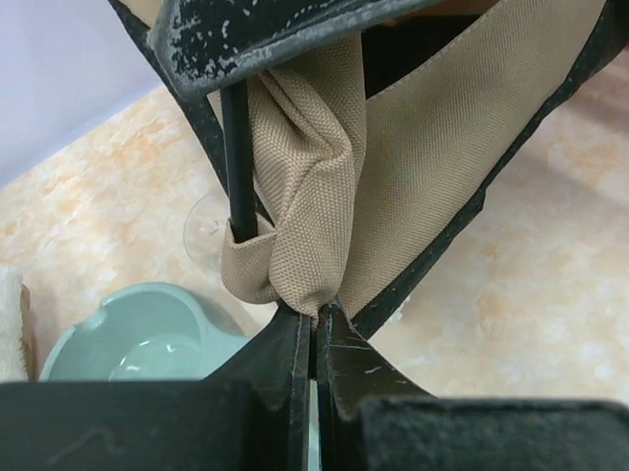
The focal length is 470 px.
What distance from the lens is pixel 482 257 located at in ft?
1.204

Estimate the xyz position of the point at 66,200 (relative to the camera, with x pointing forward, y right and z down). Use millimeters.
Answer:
(545, -290, -41)

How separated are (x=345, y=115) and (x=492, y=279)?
0.279 metres

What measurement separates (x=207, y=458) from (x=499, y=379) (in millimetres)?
318

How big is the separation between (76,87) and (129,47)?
0.086m

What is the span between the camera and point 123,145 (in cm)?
58.3

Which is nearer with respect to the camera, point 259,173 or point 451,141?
point 259,173

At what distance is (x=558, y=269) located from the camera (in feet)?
1.134

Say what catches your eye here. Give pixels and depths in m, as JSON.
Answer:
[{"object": "black pole", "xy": [237, 156], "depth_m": 0.110}]

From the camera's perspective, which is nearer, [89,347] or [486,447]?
[486,447]

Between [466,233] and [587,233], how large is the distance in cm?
8.9

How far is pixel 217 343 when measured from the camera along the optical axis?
0.316m

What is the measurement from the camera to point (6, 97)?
0.561 metres

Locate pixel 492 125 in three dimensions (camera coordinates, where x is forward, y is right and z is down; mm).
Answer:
(167, 63, -39)

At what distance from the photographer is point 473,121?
0.532 ft

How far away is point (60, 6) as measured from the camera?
0.545 metres

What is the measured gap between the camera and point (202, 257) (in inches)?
17.03

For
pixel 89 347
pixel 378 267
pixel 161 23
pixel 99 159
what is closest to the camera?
pixel 161 23
